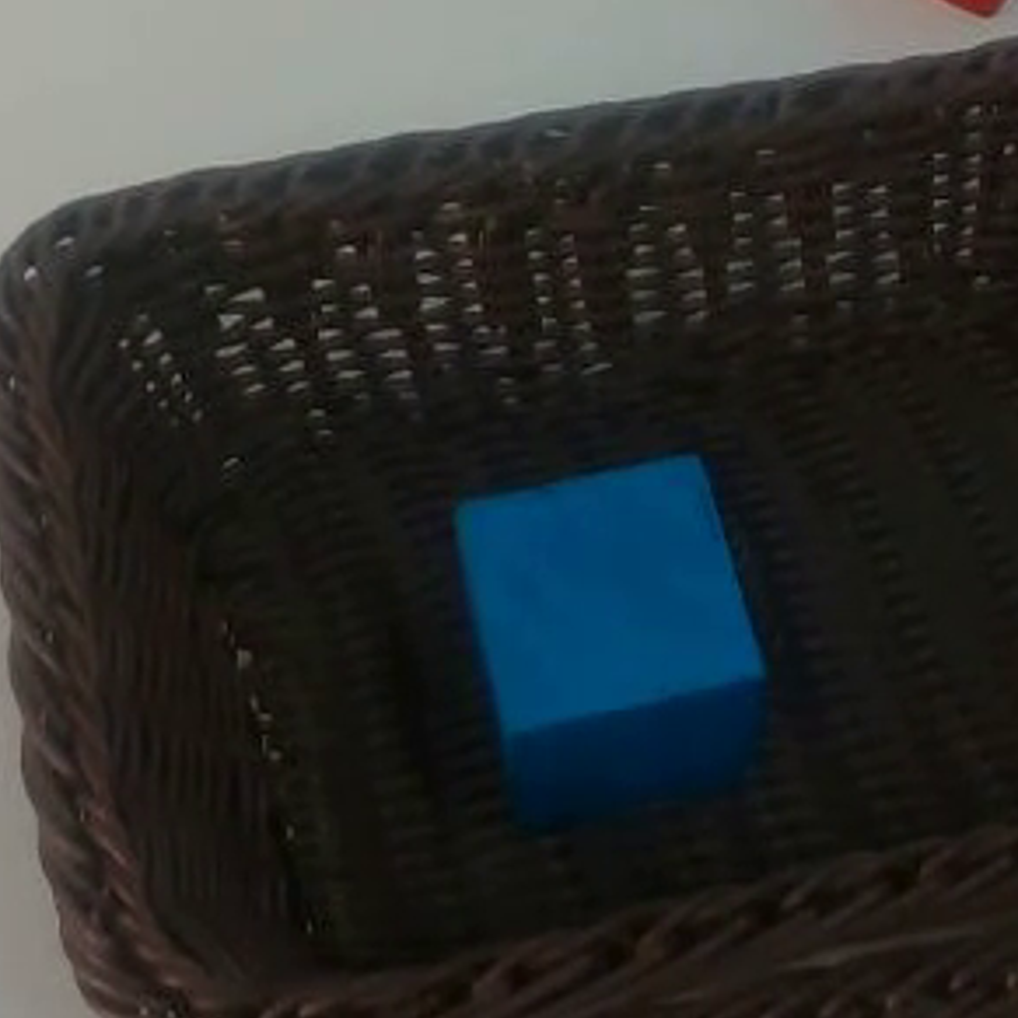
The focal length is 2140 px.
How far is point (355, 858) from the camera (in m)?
0.426
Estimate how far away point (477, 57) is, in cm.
55.0
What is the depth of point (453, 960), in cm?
36.2
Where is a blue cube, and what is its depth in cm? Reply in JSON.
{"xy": [603, 582], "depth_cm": 40.0}
